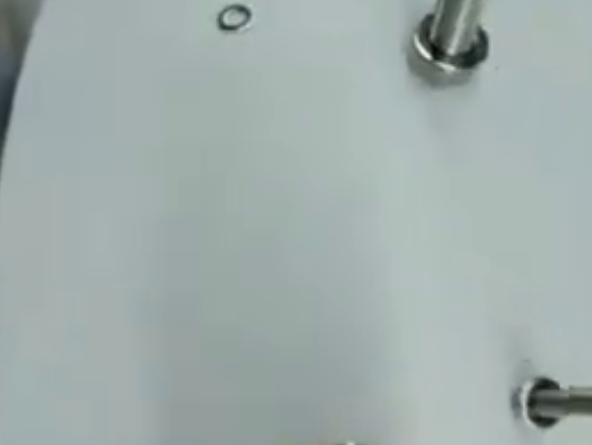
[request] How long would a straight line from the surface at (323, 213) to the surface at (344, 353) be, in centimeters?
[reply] Somewhere around 5.7 centimeters.
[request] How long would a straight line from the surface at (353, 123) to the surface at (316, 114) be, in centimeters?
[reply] Somewhere around 1.7 centimeters.
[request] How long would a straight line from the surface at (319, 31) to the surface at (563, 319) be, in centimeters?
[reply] Somewhere around 17.7 centimeters.
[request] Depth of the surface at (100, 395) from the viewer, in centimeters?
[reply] Estimated at 18.1 centimeters.
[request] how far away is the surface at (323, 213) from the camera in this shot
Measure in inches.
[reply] Roughly 7.9 inches from the viewpoint.
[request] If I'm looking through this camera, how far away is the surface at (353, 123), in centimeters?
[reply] About 21.3 centimeters.
